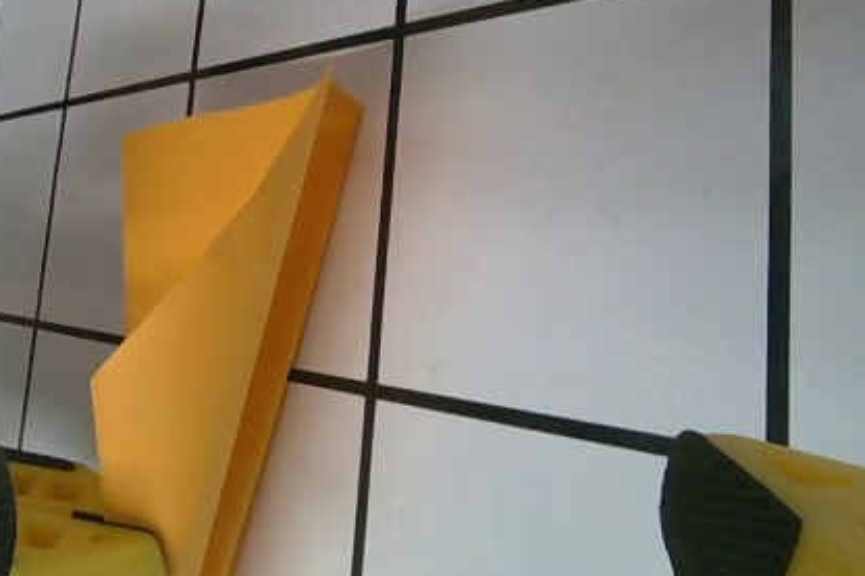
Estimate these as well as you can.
* **distance, fingertips to the paper plane at <221, 298>:** 115 millimetres
